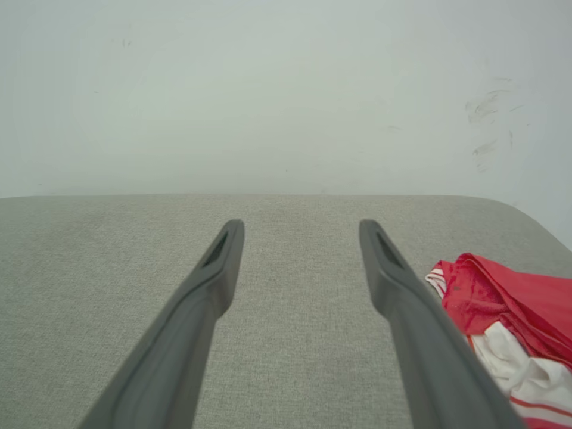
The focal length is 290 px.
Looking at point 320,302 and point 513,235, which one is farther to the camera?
point 513,235

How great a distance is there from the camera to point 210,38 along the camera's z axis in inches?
22.32

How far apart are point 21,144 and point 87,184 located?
0.19 meters

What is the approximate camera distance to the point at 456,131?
0.60m

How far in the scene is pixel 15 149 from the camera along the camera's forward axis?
2.479 ft

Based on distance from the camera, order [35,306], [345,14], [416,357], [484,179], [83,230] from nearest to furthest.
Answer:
[416,357] < [35,306] < [83,230] < [345,14] < [484,179]

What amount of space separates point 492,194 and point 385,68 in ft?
1.29

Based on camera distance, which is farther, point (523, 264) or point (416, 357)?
point (523, 264)

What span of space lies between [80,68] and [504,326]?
0.85 m

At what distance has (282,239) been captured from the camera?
0.38m

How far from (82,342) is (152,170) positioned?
0.53 meters

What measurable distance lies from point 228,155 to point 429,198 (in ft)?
1.46

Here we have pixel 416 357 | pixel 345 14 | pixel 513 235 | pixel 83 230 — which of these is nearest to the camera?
pixel 416 357

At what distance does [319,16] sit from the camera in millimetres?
529

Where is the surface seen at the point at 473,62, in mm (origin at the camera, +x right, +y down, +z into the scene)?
(363, -295, 533)

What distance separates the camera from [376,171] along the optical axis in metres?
0.67

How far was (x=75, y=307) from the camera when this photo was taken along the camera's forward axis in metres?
0.30

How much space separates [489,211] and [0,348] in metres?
0.62

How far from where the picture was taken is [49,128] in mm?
709

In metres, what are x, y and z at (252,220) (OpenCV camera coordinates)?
(-0.048, 0.009, 0.428)

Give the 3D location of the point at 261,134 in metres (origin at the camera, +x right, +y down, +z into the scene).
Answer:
(-0.054, -0.180, 0.653)

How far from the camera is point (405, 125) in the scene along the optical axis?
23.97 inches

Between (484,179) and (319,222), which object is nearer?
(319,222)
